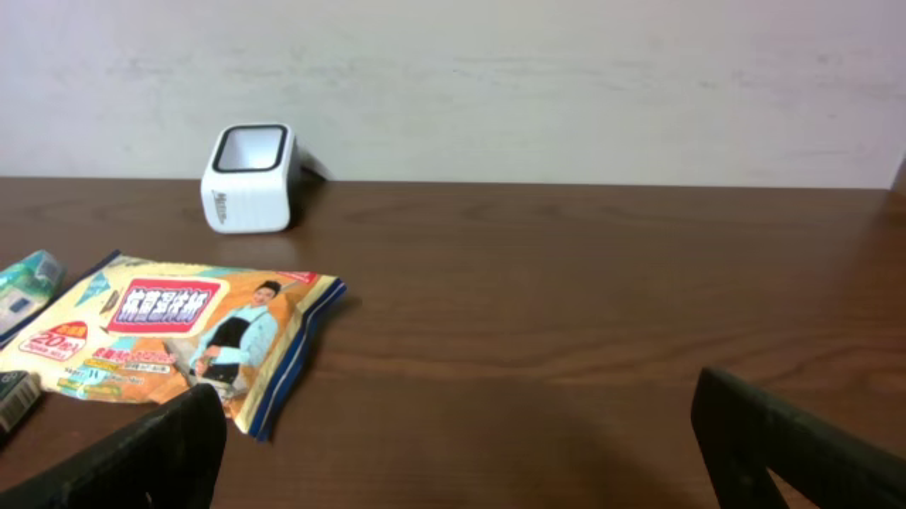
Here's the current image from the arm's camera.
Q1. Which edge of the photo, left or right, is the white barcode scanner nearer to?
A1. left

Q2. Is the gripper's horizontal pixel coordinate larger or smaller than the printed snack pouch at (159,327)'s, when x is measured from the left edge of the camera image?
A2. larger

